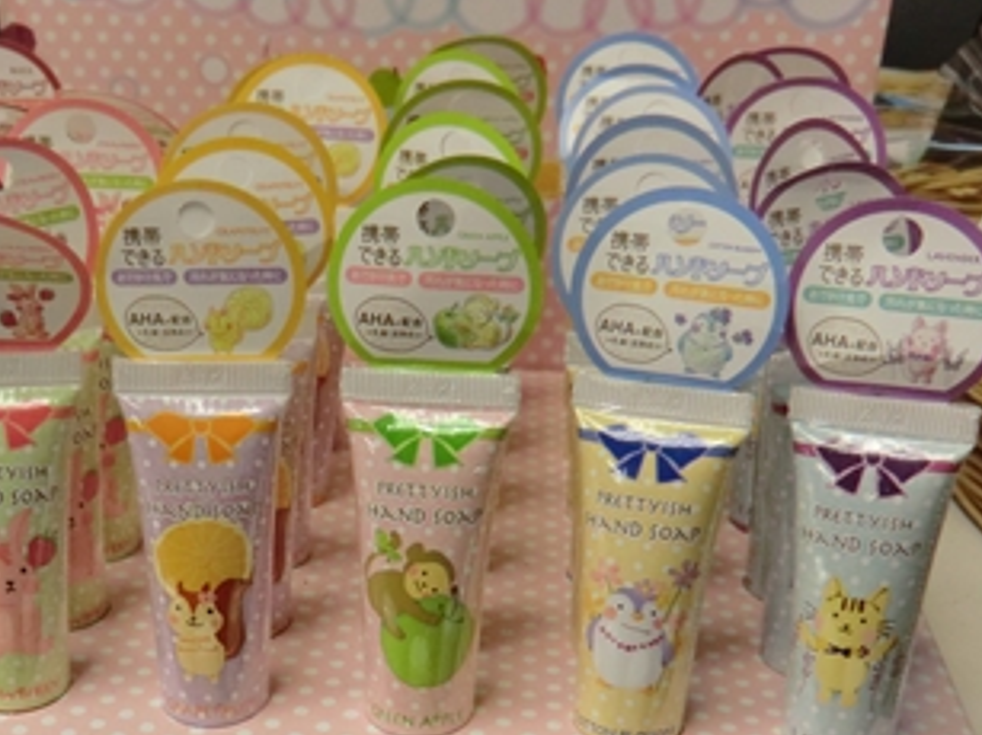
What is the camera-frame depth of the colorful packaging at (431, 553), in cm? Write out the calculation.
Opposite edges: (431, 369), (431, 734)
Actual span parallel to the image plane ≈ 8.4 cm
Span in the image = 734 - 369 = 365 px
Focal length ≈ 1470 px
Depth = focal length · actual span / span in the image = 1470 · 8.4 / 365 = 33.8 cm
